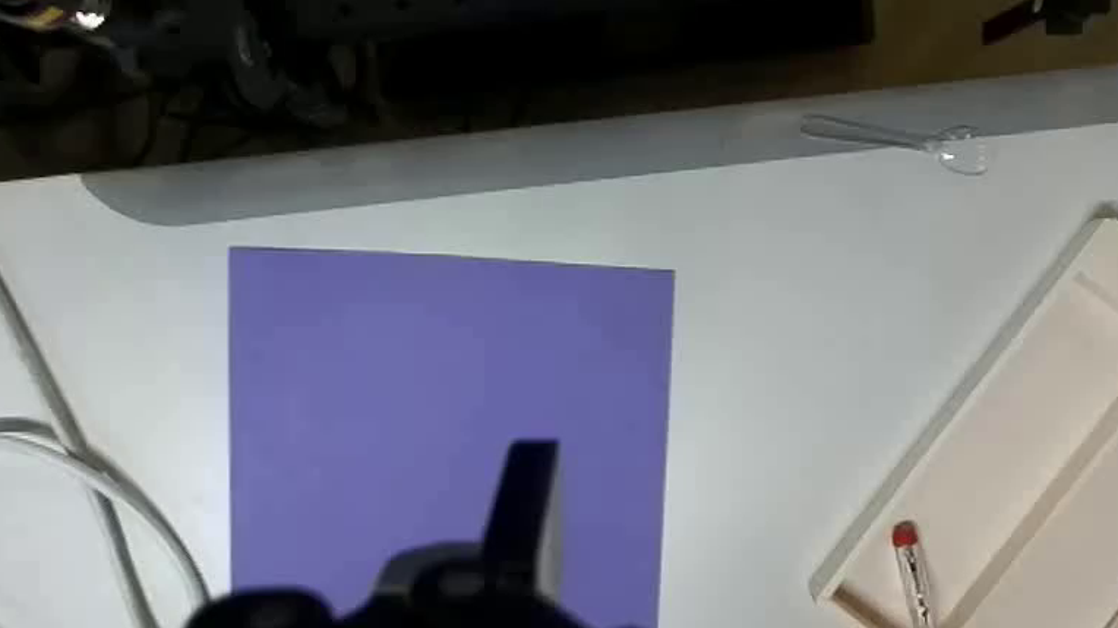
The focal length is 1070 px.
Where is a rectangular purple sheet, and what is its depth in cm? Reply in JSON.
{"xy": [417, 359], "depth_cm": 63.6}
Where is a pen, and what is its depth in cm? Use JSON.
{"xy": [905, 535], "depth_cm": 67.3}
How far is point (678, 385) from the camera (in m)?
0.653
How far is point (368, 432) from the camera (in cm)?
64.1
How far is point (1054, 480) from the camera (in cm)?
68.1
